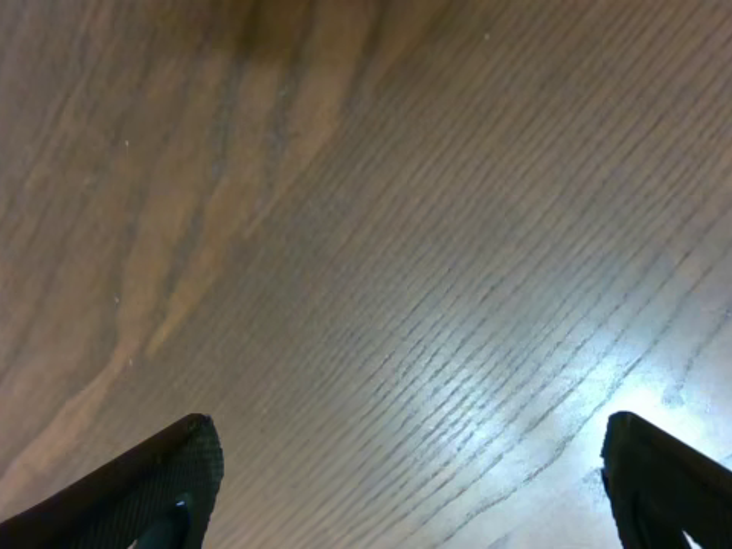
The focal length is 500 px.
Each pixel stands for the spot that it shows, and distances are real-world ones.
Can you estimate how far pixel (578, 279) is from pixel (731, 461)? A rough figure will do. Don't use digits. eleven centimetres
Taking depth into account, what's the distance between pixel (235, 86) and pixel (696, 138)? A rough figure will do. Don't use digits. seventeen centimetres
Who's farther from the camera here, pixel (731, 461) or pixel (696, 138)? pixel (731, 461)
